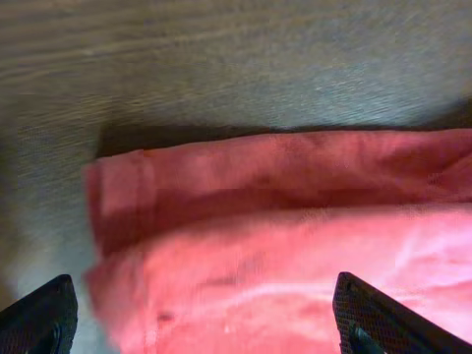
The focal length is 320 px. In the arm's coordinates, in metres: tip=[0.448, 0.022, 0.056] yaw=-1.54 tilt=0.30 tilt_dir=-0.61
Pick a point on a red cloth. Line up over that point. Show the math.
Red cloth: at (220, 247)
Where the gripper would land: (187, 238)
Gap right in the picture ≈ 0.014 m
Gap up in the picture ≈ -0.004 m
Picture right, in the arm's axes = (cos(yaw), sin(yaw)) = (cos(-1.54), sin(-1.54)) = (0.031, -1.000)
Picture up, in the arm's axes = (-sin(yaw), cos(yaw)) = (1.000, 0.031)
Move = gap right * picture right + gap up * picture up = 0.014 * (0.031, -1.000) + (-0.004) * (1.000, 0.031) = (-0.004, -0.014) m
New position = tip + move = (0.448, 0.022) + (-0.004, -0.014) = (0.444, 0.008) m
Length of the move = sqrt((-0.004)^2 + (-0.014)^2) = 0.015 m
Lined up before the move (within 0.02 m)? 0.015 < 0.02, so yes
